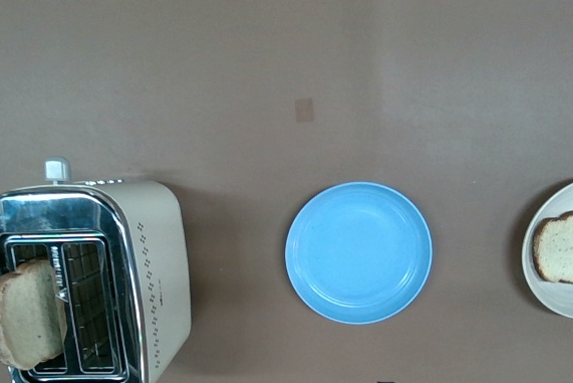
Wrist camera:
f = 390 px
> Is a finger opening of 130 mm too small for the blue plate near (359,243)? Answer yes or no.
Yes.
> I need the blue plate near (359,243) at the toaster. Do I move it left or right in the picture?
left
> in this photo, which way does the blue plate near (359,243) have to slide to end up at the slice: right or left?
left
